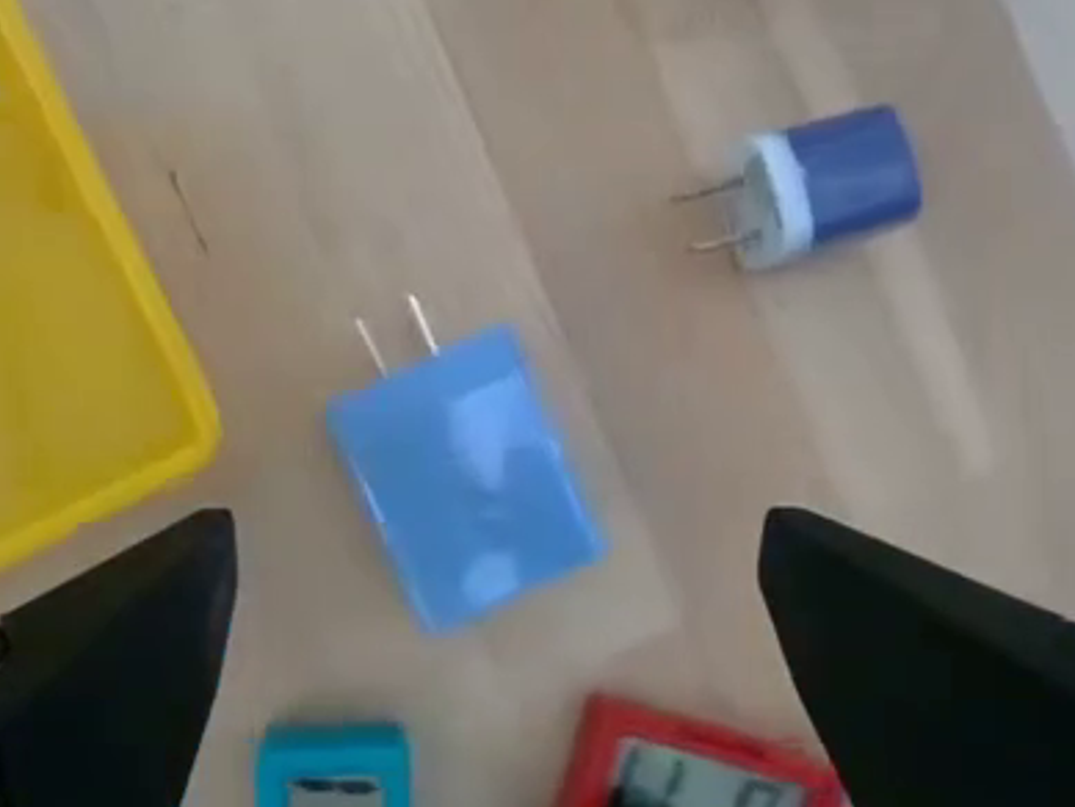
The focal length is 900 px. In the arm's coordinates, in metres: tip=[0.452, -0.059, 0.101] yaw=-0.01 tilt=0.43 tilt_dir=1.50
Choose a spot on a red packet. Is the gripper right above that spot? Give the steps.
Red packet: at (706, 794)
Where the gripper would land: (468, 509)
Error right in the image ≈ 0.058 m
Error up in the image ≈ -0.067 m
Image right, in the arm's axes = (cos(yaw), sin(yaw)) = (cos(-0.01), sin(-0.01)) = (1.000, -0.010)
Image up, in the arm's axes = (-sin(yaw), cos(yaw)) = (0.010, 1.000)
Move = error right · image right + error up · image up = 0.058 · (1.000, -0.010) + (-0.067) · (0.010, 1.000) = (0.057, -0.068) m
Goal = tip + move = (0.452, -0.059) + (0.057, -0.068) = (0.509, -0.127) m
Distance to move = √(0.057² + (-0.068)²) = 0.089 m
Lined up (within 0.02 m)? 0.089 ≥ 0.02, so no
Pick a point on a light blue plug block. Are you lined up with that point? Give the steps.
Light blue plug block: at (465, 482)
Where the gripper would land: (468, 509)
Error right in the image ≈ 0.000 m
Error up in the image ≈ 0.006 m
Image right, in the arm's axes = (cos(yaw), sin(yaw)) = (cos(-0.01), sin(-0.01)) = (1.000, -0.010)
Image up, in the arm's axes = (-sin(yaw), cos(yaw)) = (0.010, 1.000)
Move = error right · image right + error up · image up = 0.000 · (1.000, -0.010) + 0.006 · (0.010, 1.000) = (0.000, 0.006) m
Goal = tip + move = (0.452, -0.059) + (0.000, 0.006) = (0.452, -0.053) m
Distance to move = √(0.000² + 0.006²) = 0.006 m
Lined up (within 0.02 m)? 0.006 < 0.02, so yes
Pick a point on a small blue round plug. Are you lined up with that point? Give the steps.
Small blue round plug: at (824, 189)
Where the gripper would land: (468, 509)
Error right in the image ≈ 0.079 m
Error up in the image ≈ 0.071 m
Image right, in the arm's axes = (cos(yaw), sin(yaw)) = (cos(-0.01), sin(-0.01)) = (1.000, -0.010)
Image up, in the arm's axes = (-sin(yaw), cos(yaw)) = (0.010, 1.000)
Move = error right · image right + error up · image up = 0.079 · (1.000, -0.010) + 0.071 · (0.010, 1.000) = (0.080, 0.070) m
Goal = tip + move = (0.452, -0.059) + (0.080, 0.070) = (0.532, 0.011) m
Distance to move = √(0.080² + 0.070²) = 0.106 m
Lined up (within 0.02 m)? 0.106 ≥ 0.02, so no
